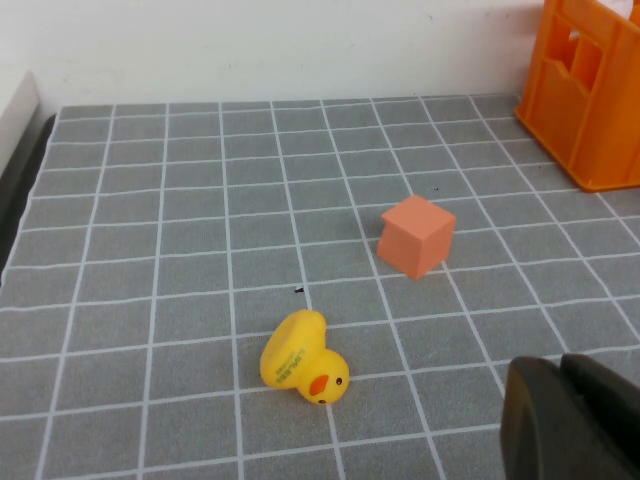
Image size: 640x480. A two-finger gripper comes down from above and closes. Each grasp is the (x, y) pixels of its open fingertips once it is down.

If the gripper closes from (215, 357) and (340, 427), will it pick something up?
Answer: No

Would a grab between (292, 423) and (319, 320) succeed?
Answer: Yes

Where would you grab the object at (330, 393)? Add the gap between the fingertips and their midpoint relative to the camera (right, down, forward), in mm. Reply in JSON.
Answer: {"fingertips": [[243, 366], [366, 367]], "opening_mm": 71, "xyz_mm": [-7, 69, 350]}

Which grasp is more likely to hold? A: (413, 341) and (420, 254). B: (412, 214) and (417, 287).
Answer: B

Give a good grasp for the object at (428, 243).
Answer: [[371, 231], [431, 282]]

